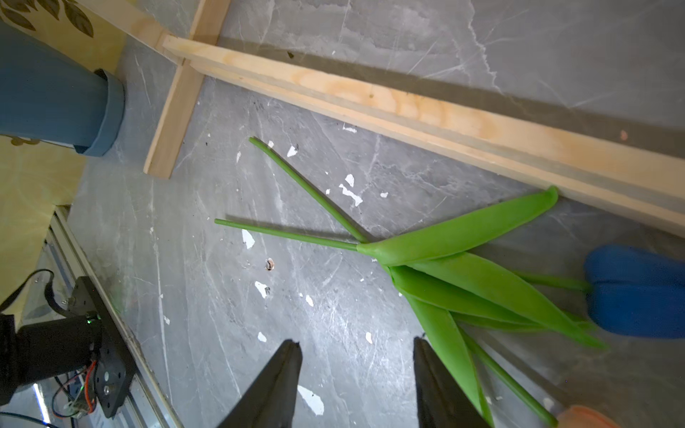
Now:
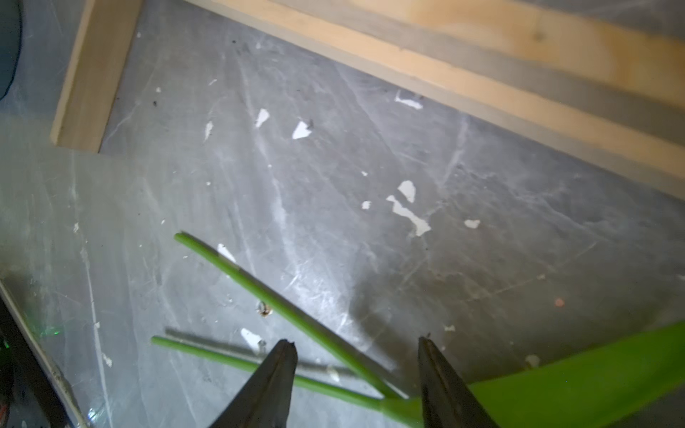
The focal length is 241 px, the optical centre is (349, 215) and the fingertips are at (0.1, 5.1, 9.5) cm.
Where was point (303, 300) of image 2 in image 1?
[292, 256]
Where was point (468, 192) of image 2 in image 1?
[381, 177]
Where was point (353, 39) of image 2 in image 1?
[309, 99]
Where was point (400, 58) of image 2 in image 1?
[332, 107]
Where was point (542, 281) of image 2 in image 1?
[421, 223]
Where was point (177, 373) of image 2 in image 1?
[213, 320]
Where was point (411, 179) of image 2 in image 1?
[351, 173]
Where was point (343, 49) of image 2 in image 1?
[309, 103]
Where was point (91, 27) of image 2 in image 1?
[173, 102]
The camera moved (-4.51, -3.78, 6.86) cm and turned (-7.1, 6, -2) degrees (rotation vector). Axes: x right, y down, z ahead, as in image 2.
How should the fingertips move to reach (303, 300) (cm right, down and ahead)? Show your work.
Match in image 1: (292, 256)
Lens distortion: small
Without the rotation = (292, 256) rotated by (7.1, -6, 2) degrees = (265, 224)
Disparity in y = 224 - 300 = -76 px
Pixels from centre = 224 - 215 = 9 px
Depth = (focal length * move down - pixels from centre * move ahead) / disparity = (241 * (-3.78) - 9 * 6.86) / (-76) = (-910.98 - 61.74) / (-76) = -972.72 / (-76) = 12.8 cm
Right of the camera: about -2.5 cm
Down from the camera: about 4.2 cm
Offset = (right, down, depth) - fingertips = (-2.5, 4.2, 12.8) - (0.1, 5.1, 9.5) = (-2.6, -0.9, 3.3) cm
Between the fingers? no
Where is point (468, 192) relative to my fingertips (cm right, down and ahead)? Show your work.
Match in image 1: (381, 177)
Lens distortion: small
Without the rotation = (381, 177) rotated by (7.1, -6, 2) degrees = (358, 147)
Disparity in x = 358 - 468 = -110 px
Pixels from centre = 358 - 349 = 9 px
Depth = (focal length * move right - pixels from centre * move ahead) / disparity = (241 * (-4.51) - 9 * 6.86) / (-110) = (-1086.91 - 61.74) / (-110) = -1148.65 / (-110) = 10.4 cm
Right of the camera = (x - centre x) * depth / focal length = (468 - 349) * 10.4 / 241 = 5.1 cm
Down from the camera = (y - centre y) * depth / focal length = (192 - 215) * 10.4 / 241 = -1.0 cm
Offset = (right, down, depth) - fingertips = (5.1, -1.0, 10.4) - (0.1, 5.1, 9.5) = (5.0, -6.1, 0.9) cm
Between the fingers? no
